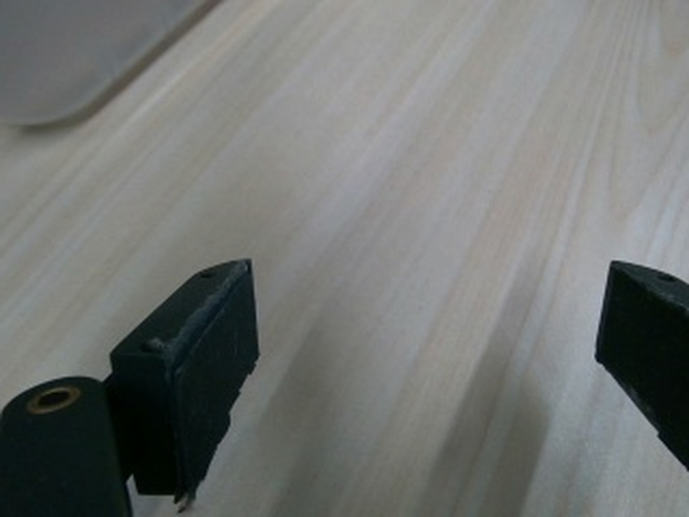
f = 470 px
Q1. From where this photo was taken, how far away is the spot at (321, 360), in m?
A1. Estimated at 0.12 meters.

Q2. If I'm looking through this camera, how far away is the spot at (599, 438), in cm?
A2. Roughly 11 centimeters from the viewpoint.

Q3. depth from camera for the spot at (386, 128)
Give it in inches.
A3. Estimated at 6 inches.

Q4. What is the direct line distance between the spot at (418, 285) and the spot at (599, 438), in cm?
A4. ~6 centimeters

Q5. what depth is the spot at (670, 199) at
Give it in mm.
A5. The spot at (670, 199) sits about 137 millimeters away.

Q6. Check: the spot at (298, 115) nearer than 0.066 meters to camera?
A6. no

